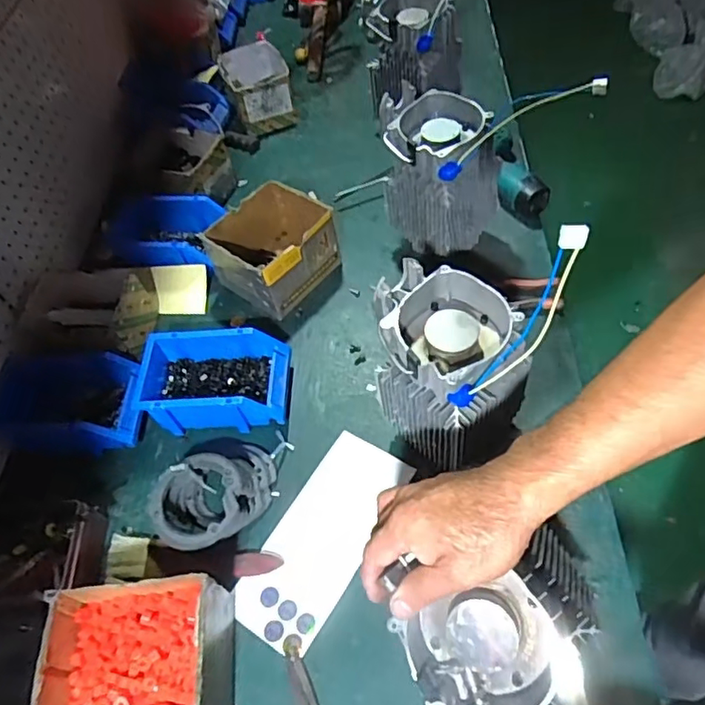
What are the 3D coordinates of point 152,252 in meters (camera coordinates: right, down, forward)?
(-0.298, -0.150, 0.854)

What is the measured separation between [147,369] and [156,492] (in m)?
0.191

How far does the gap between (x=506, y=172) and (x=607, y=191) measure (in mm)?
1227

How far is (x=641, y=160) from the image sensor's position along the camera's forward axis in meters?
1.980

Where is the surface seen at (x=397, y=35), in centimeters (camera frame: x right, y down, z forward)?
(6.9, -48.8, 88.1)

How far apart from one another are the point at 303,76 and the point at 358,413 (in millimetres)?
789

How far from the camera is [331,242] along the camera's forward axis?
853 millimetres

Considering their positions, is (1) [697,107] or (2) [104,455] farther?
(1) [697,107]

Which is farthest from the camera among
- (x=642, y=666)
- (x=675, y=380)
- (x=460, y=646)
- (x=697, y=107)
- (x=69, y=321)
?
(x=697, y=107)

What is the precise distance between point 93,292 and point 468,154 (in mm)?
555

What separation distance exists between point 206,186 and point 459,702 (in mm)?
798

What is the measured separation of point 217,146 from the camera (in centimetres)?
94.5

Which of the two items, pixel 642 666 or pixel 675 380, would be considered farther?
pixel 642 666

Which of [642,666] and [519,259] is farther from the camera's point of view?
[519,259]

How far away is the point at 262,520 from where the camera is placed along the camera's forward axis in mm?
667

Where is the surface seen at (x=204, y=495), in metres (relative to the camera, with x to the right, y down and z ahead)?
(-0.179, 0.173, 0.691)

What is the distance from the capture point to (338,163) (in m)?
1.037

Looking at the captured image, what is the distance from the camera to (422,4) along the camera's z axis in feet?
2.976

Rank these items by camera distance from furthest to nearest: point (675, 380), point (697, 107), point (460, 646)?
point (697, 107) > point (460, 646) > point (675, 380)

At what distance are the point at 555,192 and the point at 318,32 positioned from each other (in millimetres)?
1025

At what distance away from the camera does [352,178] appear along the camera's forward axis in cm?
100.2

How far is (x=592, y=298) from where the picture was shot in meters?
1.601

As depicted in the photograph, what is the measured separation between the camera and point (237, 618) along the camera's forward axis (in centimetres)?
60.4
